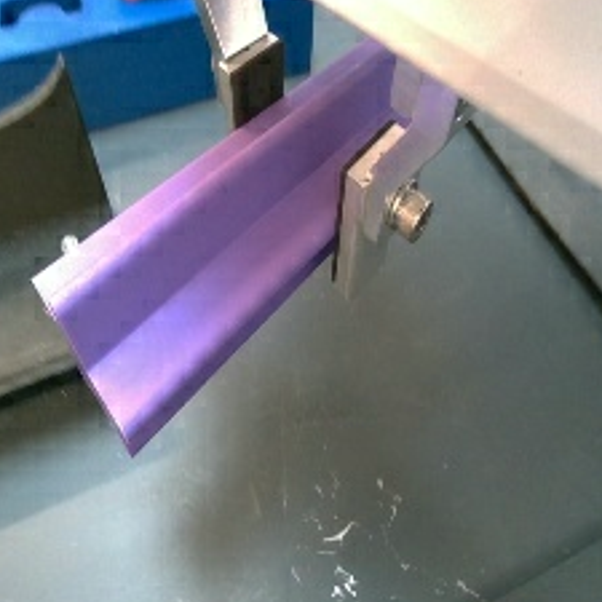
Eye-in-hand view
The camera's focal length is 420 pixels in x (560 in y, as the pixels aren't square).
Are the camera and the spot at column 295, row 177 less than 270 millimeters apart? yes
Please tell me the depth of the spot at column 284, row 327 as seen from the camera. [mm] The spot at column 284, row 327 sits about 224 millimeters away.
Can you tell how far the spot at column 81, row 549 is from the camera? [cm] 16.9 centimeters.
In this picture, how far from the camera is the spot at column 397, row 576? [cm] Depth: 17.3 centimeters.
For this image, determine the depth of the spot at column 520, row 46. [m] 0.057 meters or so.
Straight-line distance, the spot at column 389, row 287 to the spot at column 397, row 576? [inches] I'd say 4.5 inches.
